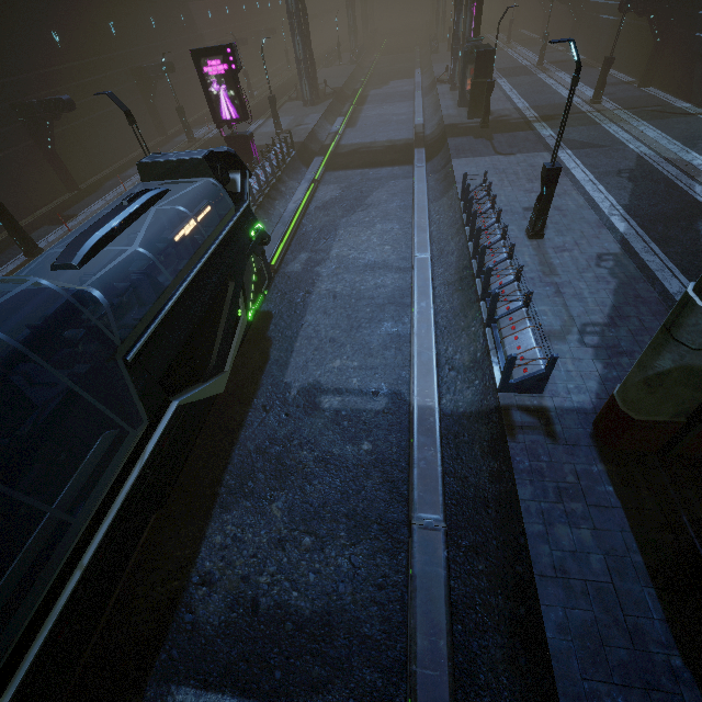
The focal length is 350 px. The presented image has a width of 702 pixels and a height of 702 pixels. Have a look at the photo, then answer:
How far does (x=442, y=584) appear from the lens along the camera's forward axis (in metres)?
6.27

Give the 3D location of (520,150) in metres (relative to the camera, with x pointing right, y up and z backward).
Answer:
(9.37, 11.07, -19.41)

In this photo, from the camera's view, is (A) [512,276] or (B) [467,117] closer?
(A) [512,276]

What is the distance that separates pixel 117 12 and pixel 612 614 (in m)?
43.4

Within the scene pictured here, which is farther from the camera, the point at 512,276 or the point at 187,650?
the point at 512,276

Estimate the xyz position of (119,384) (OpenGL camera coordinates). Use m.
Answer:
(-4.63, -0.67, -7.01)

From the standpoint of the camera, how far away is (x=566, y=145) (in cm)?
1922

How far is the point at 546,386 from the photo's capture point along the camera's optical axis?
8492 mm

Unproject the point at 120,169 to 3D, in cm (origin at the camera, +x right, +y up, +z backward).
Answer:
(-1694, 1332, -2575)

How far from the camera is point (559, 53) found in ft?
124

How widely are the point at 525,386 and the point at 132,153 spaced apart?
34534 millimetres

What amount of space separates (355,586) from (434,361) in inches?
226

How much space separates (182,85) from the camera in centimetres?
3459

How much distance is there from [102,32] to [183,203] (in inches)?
1131

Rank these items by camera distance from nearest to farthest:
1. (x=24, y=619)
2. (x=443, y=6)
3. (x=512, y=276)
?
(x=24, y=619)
(x=512, y=276)
(x=443, y=6)

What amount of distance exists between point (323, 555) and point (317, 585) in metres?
0.54

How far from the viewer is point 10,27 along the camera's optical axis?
65.6ft

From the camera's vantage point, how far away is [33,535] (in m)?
4.75

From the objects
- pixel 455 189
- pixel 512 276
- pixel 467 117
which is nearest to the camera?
pixel 512 276

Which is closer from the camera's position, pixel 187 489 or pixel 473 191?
pixel 187 489

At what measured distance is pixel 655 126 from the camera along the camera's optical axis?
64.5 feet

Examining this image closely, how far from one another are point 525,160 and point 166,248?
716 inches

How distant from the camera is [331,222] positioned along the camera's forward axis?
18.4 metres
